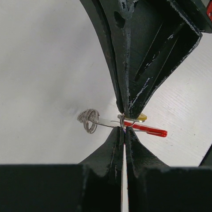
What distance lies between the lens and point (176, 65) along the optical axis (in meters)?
0.136

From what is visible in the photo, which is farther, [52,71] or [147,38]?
[52,71]

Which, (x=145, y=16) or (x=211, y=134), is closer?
(x=145, y=16)

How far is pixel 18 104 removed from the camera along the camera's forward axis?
331mm

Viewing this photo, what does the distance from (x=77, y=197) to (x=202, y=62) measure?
1.240ft

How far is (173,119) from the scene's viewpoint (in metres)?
0.345

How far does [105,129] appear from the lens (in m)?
0.340

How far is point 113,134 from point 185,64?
0.280m

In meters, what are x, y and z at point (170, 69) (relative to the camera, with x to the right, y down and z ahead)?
(0.048, -0.027, 0.138)

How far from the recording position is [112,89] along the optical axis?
33.8 centimetres

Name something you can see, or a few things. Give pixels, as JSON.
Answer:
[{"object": "thin wire keyring", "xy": [121, 119]}]

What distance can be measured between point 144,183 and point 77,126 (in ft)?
1.013

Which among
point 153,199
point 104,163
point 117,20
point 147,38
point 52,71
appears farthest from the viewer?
point 52,71

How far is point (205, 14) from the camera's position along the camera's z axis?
110 millimetres

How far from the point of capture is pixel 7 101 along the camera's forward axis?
33.0 centimetres

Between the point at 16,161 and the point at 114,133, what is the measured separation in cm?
27.1

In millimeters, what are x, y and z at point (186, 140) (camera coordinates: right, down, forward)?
(153, 66, 348)

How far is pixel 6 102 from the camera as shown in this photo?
0.330 meters
